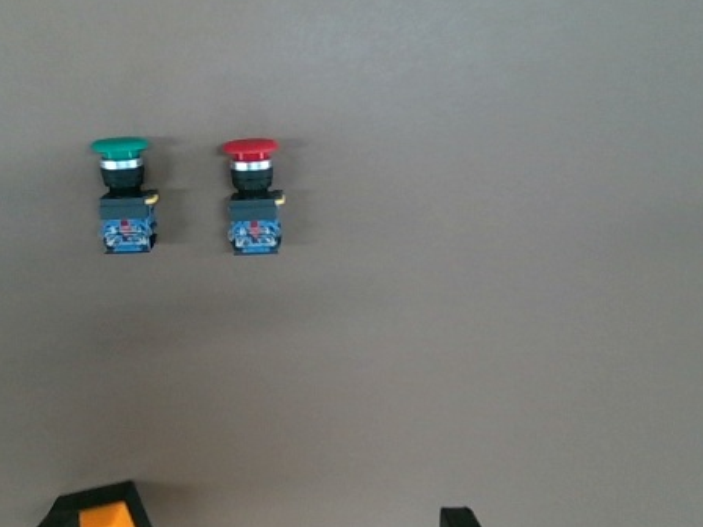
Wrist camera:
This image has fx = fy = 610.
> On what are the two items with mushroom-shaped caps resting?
They are resting on a plain grey surface.
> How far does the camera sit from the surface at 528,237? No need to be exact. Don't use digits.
Four hundred seventy-four millimetres.
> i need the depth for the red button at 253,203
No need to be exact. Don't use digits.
Four hundred nineteen millimetres.
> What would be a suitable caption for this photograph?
Two push-button switches, green and red
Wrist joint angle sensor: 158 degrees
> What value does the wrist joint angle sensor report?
158 degrees
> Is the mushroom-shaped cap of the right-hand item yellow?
No, the cap of the right-hand item is red.
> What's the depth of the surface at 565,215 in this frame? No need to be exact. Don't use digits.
Four hundred seventy-two millimetres.
